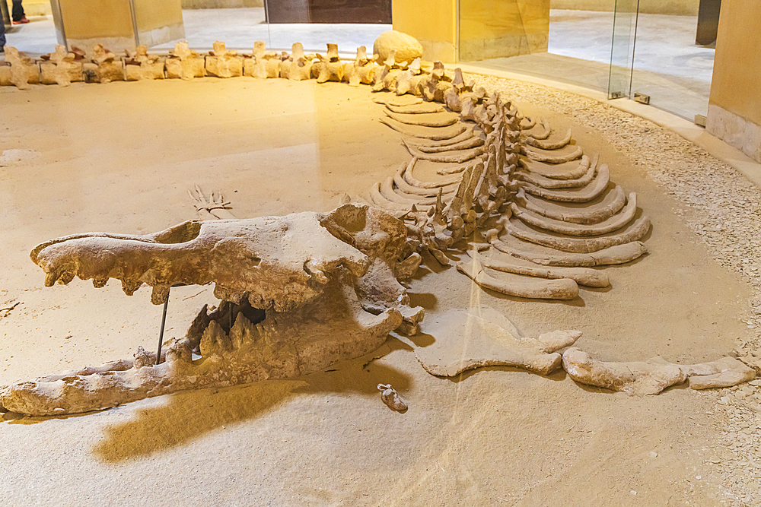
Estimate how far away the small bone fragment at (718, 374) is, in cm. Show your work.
Endpoints: (689, 381), (754, 369)
Physical span ~ 26.1 cm
Span in the image = sqrt((754 - 689)**2 + (381 - 369)**2) = 66 px
Focal length ~ 630 px
Distance = focal length * physical span / span in the image = 630 * 26.1 / 66 = 249.1 cm
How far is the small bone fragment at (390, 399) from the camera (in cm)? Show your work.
Endpoints: (379, 383), (401, 411)
Physical span ~ 13.0 cm
Span in the image = sqrt((401 - 379)**2 + (411 - 383)**2) = 36 px
Distance = focal length * physical span / span in the image = 630 * 13.0 / 36 = 227.5 cm
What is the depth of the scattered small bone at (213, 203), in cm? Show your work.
Endpoints: (187, 193), (231, 208)
Physical span ~ 34.4 cm
Span in the image = sqrt((231 - 187)**2 + (208 - 193)**2) = 46 px
Distance = focal length * physical span / span in the image = 630 * 34.4 / 46 = 471.1 cm
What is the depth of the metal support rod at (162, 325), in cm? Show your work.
Endpoints: (167, 297), (157, 364)
Physical span ~ 25.7 cm
Span in the image = sqrt((167 - 157)**2 + (364 - 297)**2) = 68 px
Distance = focal length * physical span / span in the image = 630 * 25.7 / 68 = 238.1 cm
